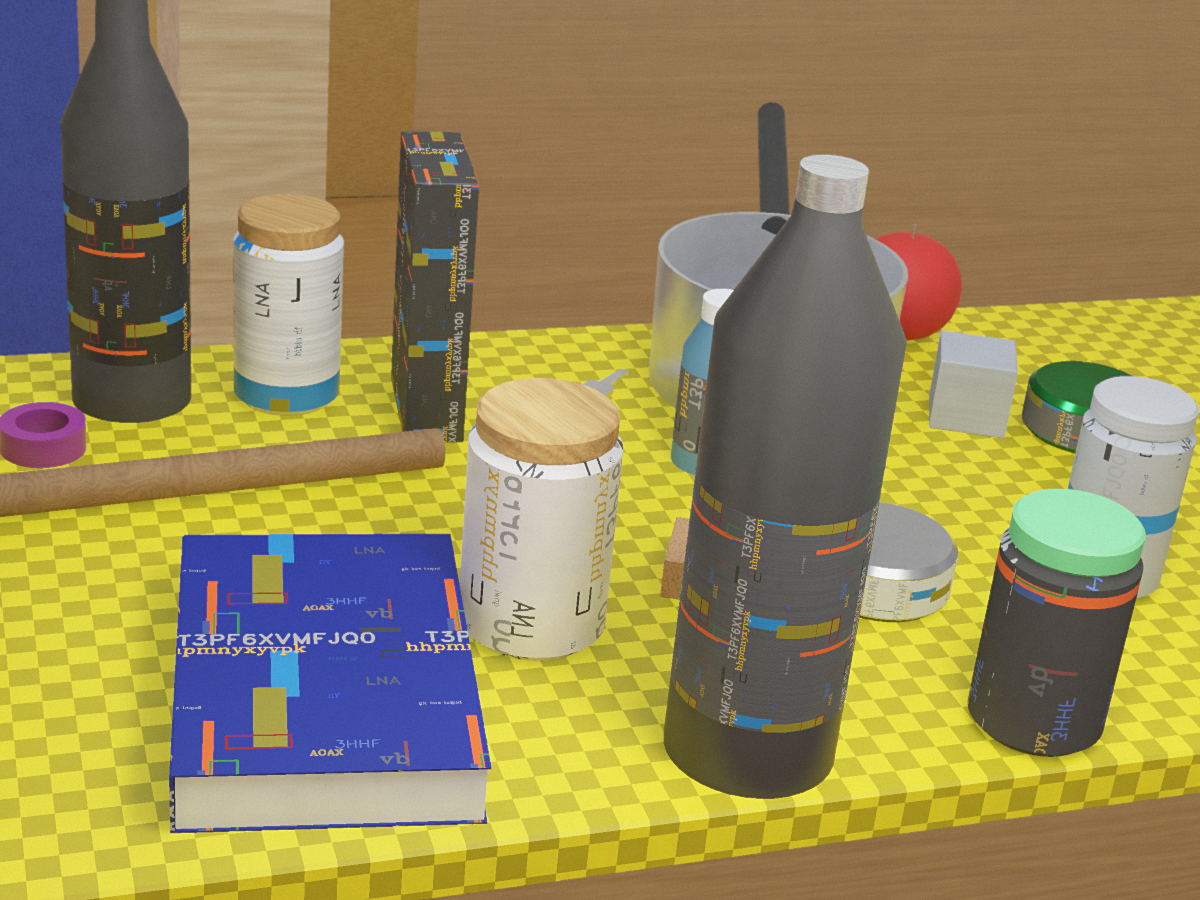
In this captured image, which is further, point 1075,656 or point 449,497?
point 449,497

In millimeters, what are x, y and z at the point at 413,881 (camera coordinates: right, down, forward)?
(-87, 200, 924)

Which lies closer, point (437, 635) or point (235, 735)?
point (235, 735)

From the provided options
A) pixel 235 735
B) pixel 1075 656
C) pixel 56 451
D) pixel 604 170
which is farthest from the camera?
pixel 604 170

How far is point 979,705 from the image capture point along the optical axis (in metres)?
1.034

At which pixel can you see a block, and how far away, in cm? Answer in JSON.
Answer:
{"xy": [973, 384], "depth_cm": 133.5}

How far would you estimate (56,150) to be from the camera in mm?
2627

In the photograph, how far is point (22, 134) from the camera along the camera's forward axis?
2604mm

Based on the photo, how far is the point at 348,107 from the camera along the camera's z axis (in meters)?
3.580

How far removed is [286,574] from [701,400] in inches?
12.21

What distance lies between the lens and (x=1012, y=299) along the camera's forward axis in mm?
3507

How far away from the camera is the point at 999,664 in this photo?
1.013 m

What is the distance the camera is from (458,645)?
3.321ft

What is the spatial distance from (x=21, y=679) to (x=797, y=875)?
1213 millimetres

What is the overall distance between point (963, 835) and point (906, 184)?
6.848 ft

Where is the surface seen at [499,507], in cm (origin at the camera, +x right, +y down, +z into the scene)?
(-5.2, 3.0, 102.1)

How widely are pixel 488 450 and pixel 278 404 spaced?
30.1 centimetres

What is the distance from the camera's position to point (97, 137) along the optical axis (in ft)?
3.859
